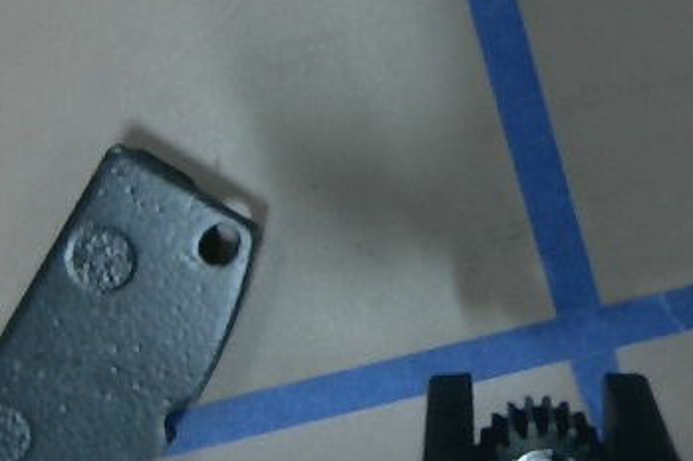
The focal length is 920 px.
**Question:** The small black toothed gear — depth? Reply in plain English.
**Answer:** The small black toothed gear has a depth from the camera of 0.150 m.

